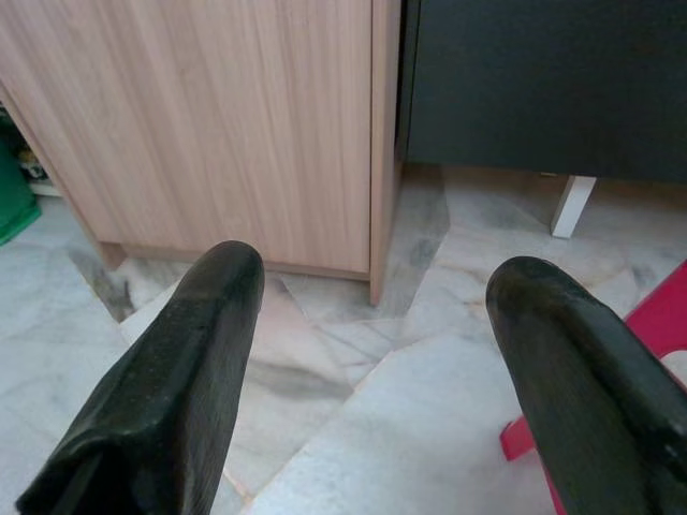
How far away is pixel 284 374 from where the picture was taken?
739mm

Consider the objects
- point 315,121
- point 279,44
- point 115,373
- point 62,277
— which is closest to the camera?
point 115,373

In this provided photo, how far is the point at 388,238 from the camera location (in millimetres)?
840

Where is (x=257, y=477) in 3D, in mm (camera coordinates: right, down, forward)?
(-130, 319, 622)

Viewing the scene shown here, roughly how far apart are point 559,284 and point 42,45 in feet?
2.374

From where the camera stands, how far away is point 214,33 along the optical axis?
0.521m

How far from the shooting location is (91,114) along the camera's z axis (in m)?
0.640

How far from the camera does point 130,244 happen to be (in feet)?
2.784

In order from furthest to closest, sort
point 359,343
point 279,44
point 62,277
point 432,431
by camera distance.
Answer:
1. point 62,277
2. point 359,343
3. point 432,431
4. point 279,44

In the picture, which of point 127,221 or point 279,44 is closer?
point 279,44

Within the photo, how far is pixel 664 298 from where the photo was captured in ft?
1.147

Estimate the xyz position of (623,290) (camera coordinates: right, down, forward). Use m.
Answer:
(0.550, 0.067, 0.861)

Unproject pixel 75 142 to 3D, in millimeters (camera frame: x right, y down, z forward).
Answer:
(-431, -182, 684)

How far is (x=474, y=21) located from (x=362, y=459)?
65.0 cm

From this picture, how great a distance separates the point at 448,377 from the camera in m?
0.731

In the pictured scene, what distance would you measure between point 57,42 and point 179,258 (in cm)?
43.0

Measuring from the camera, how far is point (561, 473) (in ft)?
0.248

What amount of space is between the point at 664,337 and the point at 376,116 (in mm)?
392

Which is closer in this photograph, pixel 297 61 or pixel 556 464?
pixel 556 464

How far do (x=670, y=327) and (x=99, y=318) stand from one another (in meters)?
0.883

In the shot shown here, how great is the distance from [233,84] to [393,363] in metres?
0.505

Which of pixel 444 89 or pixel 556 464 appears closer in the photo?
pixel 556 464

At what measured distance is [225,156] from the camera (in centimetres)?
64.8
